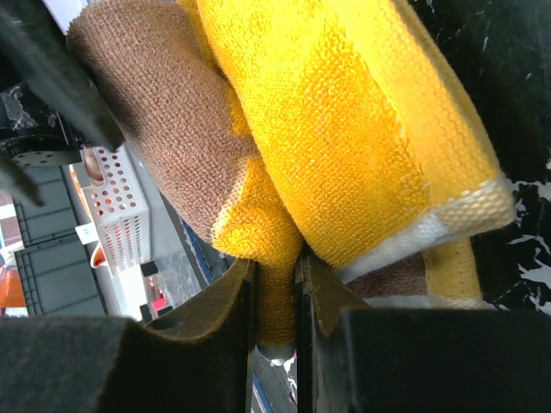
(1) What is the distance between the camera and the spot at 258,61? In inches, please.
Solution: ~4.0in
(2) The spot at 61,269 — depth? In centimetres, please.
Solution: ~232.1cm
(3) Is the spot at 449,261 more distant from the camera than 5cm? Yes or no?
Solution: yes
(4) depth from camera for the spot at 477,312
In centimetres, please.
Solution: ~3.3cm
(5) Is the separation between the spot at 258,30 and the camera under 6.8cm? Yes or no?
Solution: no
